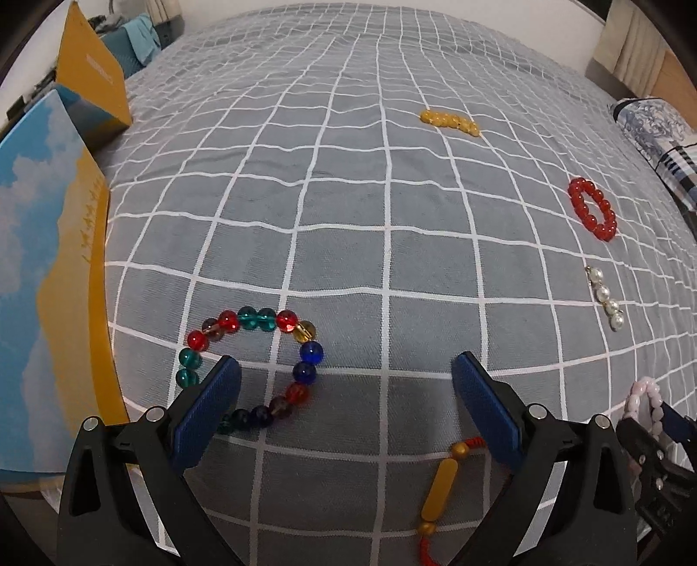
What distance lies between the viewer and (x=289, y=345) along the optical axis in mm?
113

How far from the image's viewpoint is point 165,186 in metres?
0.148

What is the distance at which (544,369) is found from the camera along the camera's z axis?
0.104m

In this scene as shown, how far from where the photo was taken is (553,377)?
0.333 ft

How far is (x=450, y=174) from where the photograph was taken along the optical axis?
0.159m

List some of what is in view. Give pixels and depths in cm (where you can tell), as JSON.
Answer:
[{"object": "multicoloured glass bead bracelet", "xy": [301, 331]}, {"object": "smaller yellow box", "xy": [89, 83]}, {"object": "gold tube", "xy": [439, 483], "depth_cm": 8.1}, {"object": "blue-and-yellow box", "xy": [48, 278]}]

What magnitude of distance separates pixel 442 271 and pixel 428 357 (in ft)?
0.144

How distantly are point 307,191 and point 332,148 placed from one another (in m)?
0.047

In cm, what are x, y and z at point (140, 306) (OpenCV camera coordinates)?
(-11.1, 1.1, 11.3)

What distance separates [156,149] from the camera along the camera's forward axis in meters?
0.179

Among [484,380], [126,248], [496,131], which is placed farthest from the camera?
[496,131]

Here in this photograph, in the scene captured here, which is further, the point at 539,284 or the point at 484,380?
the point at 539,284

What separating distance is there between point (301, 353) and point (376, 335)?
0.107 ft

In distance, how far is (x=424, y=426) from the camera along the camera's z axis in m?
0.095

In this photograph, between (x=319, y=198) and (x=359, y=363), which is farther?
(x=319, y=198)

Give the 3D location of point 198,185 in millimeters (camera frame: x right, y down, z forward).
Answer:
(-98, -67, 149)

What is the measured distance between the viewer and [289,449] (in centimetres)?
9.1

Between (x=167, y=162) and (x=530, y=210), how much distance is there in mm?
279
